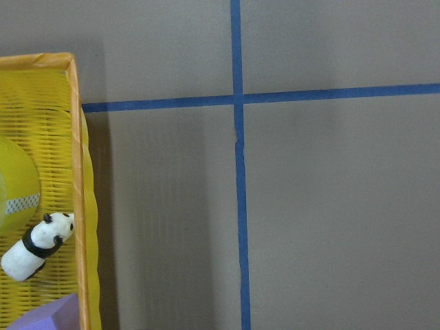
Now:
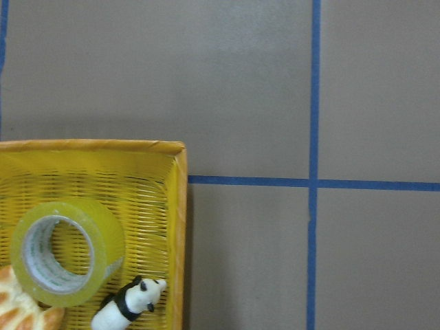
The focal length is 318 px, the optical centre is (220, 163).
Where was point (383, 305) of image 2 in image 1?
[322, 228]
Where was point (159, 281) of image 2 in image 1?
[70, 215]
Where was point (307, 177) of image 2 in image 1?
[231, 93]
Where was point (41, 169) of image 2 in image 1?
out of view
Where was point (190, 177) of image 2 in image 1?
[104, 104]
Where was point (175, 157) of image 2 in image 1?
[66, 71]
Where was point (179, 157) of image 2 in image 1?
[69, 70]
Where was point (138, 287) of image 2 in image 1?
[45, 220]
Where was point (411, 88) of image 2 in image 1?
out of view
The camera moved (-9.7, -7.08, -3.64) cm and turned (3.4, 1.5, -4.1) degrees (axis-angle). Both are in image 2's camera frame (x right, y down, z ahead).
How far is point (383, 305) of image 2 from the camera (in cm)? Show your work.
Same point in image 1: (322, 228)
Lens distortion: small
Corrected for the turn = (322, 228) rotated by (-3.4, -1.5, 4.1) degrees = (309, 254)
Disparity in x = 309 - 383 = -74 px
Pixels from centre = 309 - 220 = 89 px
Depth = (focal length × move right - pixels from centre × move ahead) / disparity = (318 × (-9.7) - 89 × (-3.64)) / (-74) = (-3084.6 - (-323.96)) / (-74) = -2760.64 / (-74) = 37.3 cm
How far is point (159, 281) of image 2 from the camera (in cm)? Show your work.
Same point in image 1: (70, 215)
Lens distortion: small
Corrected for the turn = (70, 215) rotated by (-3.4, -1.5, 4.1) degrees = (54, 224)
Disparity in x = 54 - 159 = -105 px
Pixels from centre = 54 - 220 = -166 px
Depth = (focal length × move right - pixels from centre × move ahead) / disparity = (318 × (-9.7) - (-166) × (-3.64)) / (-105) = (-3084.6 - 604.24) / (-105) = -3688.84 / (-105) = 35.1 cm
